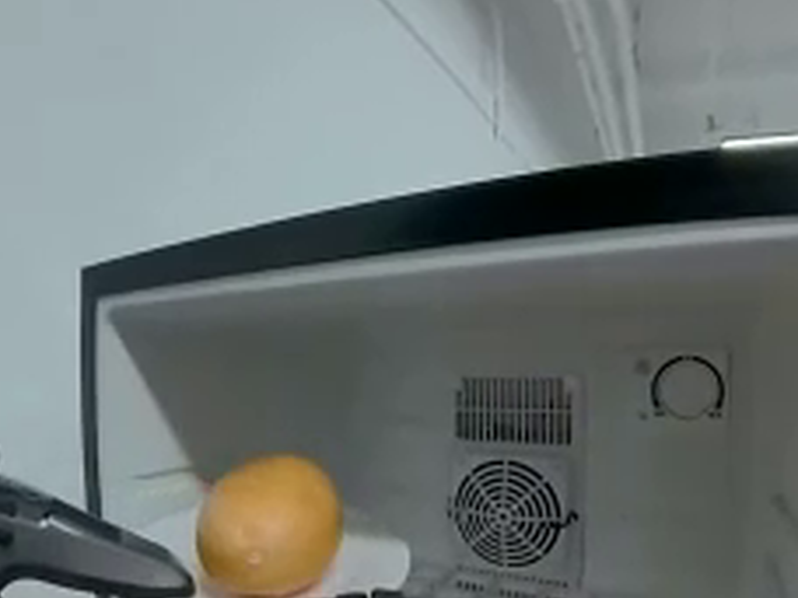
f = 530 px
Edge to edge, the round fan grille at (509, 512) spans 8.1 centimetres.
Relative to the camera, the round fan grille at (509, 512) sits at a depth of 35.0 centimetres.
